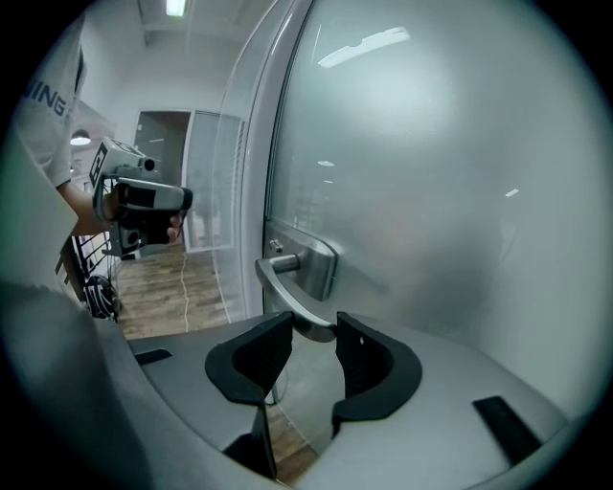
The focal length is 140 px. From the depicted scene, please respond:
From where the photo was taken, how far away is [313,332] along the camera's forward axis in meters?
0.10

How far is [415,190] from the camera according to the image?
0.09 metres

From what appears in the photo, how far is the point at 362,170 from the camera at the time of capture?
11.9cm

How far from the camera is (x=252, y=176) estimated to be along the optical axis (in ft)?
0.74

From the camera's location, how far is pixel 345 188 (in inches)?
5.35

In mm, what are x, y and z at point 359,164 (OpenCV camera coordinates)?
(47, -72, 120)

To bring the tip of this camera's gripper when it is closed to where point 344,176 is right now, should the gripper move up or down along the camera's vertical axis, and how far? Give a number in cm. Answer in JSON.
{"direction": "up", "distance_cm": 11.9}

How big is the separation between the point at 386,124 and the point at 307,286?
180mm

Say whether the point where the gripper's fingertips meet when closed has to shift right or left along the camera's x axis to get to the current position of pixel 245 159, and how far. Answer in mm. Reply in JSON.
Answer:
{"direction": "left", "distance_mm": 103}

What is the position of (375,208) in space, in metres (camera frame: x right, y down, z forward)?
(0.056, -0.029, 0.113)

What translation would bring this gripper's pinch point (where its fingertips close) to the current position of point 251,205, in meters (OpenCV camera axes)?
(-0.093, -0.119, 0.133)

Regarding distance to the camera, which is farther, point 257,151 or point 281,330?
point 257,151

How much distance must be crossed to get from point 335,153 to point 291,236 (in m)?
0.11

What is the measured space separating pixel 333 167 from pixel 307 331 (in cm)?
15.6

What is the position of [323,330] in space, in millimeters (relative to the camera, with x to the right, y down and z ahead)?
(11, 64, 96)

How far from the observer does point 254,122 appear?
0.649ft

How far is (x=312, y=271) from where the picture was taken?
16.1cm

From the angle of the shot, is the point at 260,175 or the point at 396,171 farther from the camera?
the point at 260,175

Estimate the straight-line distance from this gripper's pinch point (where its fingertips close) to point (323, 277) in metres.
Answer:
0.06

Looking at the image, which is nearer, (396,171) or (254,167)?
(396,171)

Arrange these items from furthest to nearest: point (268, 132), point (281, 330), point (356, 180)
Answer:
point (268, 132), point (356, 180), point (281, 330)

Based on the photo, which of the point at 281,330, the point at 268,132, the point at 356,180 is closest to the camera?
the point at 281,330

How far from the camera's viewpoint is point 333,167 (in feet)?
0.47

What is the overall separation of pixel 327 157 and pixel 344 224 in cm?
8.0

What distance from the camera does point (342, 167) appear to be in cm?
13.6

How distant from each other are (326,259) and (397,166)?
0.353 feet

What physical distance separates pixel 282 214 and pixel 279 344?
188 mm
